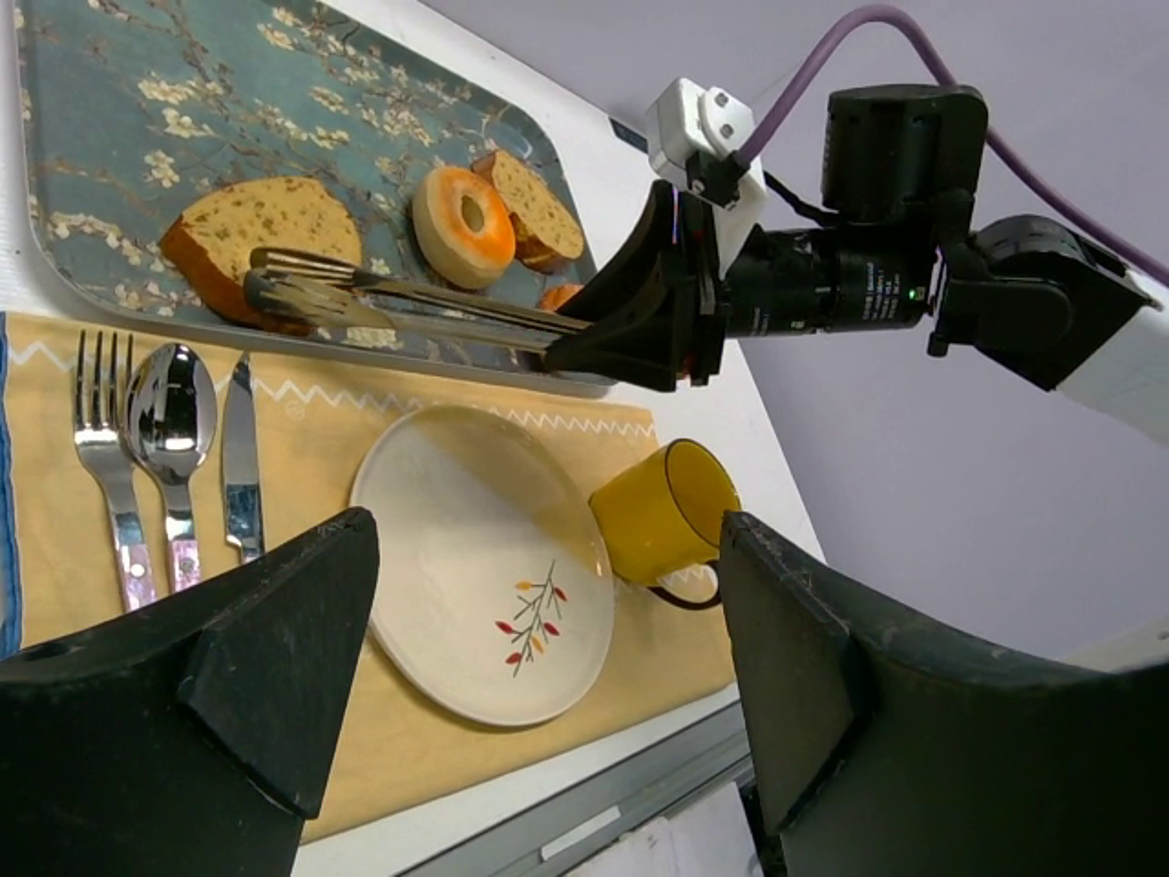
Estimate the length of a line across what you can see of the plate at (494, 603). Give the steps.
True span ≈ 20.5 cm
Edges: (463, 408), (510, 724)
Apparent span = √((510 - 463)² + (724 - 408)²) = 319 px
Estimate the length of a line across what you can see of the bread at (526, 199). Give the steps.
True span ≈ 11.3 cm
Edges: (503, 152), (561, 269)
Apparent span = √((561 - 503)² + (269 - 152)²) = 131 px
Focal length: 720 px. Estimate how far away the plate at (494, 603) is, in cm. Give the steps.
Distance from the camera = focal length · true span / apparent span = 720 · 20.5 / 319 = 46.3 cm
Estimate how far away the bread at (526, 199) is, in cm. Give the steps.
Distance from the camera = focal length · true span / apparent span = 720 · 11.3 / 131 = 62.1 cm
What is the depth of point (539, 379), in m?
0.554
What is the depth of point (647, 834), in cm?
45.7
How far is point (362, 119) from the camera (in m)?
0.540
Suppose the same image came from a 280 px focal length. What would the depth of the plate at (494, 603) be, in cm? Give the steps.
Distance from the camera = focal length · true span / apparent span = 280 · 20.5 / 319 = 18.0 cm
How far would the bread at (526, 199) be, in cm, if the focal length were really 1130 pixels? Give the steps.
Distance from the camera = focal length · true span / apparent span = 1130 · 11.3 / 131 = 97.5 cm
